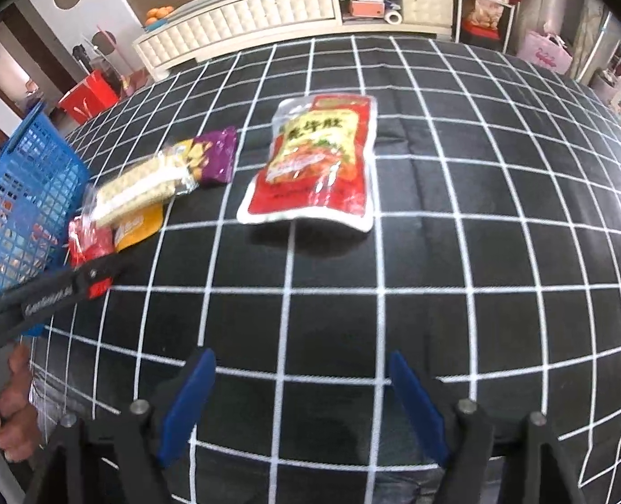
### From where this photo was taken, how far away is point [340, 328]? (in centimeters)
About 13.3 cm from the camera.

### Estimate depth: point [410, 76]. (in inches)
It's roughly 8.3 in from the lens.

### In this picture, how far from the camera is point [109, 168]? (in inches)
9.6 in.

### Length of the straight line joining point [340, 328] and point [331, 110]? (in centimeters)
They're about 15.0 cm apart.

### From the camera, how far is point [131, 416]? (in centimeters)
It's roughly 5.8 cm from the lens.

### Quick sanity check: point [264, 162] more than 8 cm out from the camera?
yes

